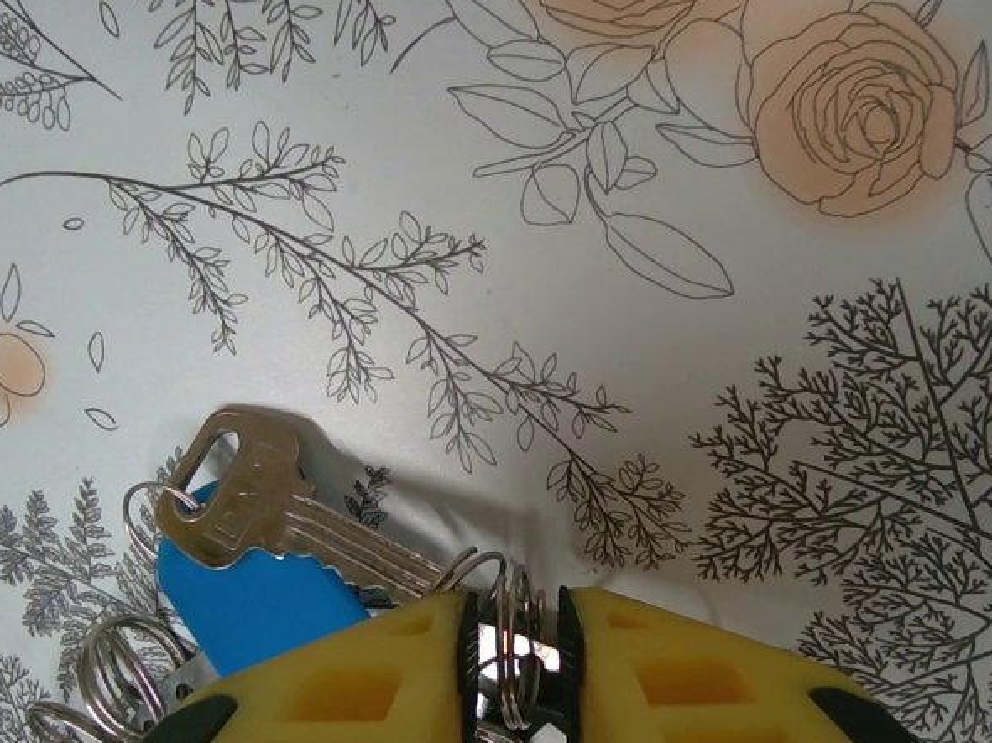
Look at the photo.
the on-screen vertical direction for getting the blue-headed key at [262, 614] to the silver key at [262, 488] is up
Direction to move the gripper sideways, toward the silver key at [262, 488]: left.
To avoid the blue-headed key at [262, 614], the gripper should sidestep right.
